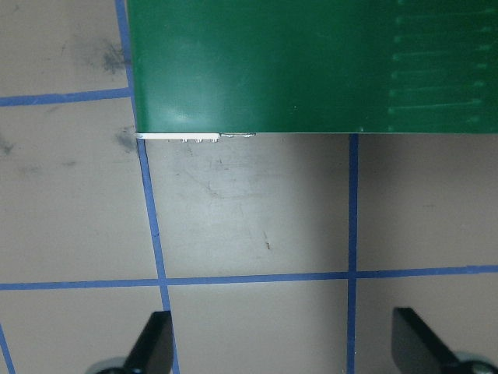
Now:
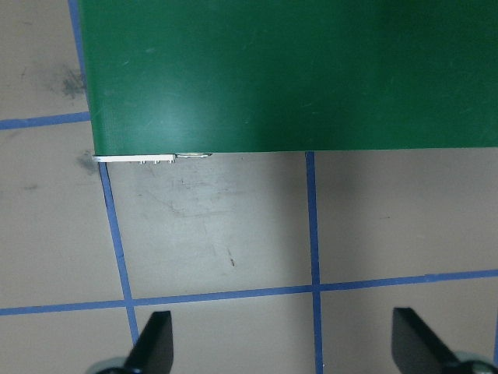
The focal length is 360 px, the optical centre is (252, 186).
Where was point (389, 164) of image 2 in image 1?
[437, 150]
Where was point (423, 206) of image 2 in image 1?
[470, 195]
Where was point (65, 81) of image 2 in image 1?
[106, 55]
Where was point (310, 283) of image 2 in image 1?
[346, 269]
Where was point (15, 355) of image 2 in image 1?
[50, 328]
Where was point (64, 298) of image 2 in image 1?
[99, 275]
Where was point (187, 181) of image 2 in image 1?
[226, 161]
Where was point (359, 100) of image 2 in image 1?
[415, 80]
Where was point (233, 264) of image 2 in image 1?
[268, 247]
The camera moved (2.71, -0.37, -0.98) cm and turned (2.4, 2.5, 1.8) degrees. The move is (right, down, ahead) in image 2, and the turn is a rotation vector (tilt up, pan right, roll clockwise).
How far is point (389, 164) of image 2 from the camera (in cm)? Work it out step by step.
Same point in image 1: (437, 150)
Lens distortion: small
Without the rotation = (437, 150) rotated by (-2.4, -2.5, -1.8) degrees = (416, 160)
Parallax in x = 416 - 389 = 27 px
Pixels from centre = 416 - 252 = 164 px
Depth = (focal length · move right - pixels from centre · move ahead) / parallax = (360 · 2.71 - 164 · (-0.98)) / 27 = (975.6 - (-160.72)) / 27 = 1136.32 / 27 = 42.1 cm
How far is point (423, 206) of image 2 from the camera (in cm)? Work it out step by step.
Same point in image 1: (470, 195)
Lens distortion: small
Without the rotation = (470, 195) rotated by (-2.4, -2.5, -1.8) degrees = (450, 203)
Parallax in x = 450 - 423 = 27 px
Pixels from centre = 450 - 252 = 198 px
Depth = (focal length · move right - pixels from centre · move ahead) / parallax = (360 · 2.71 - 198 · (-0.98)) / 27 = (975.6 - (-194.04)) / 27 = 1169.64 / 27 = 43.3 cm
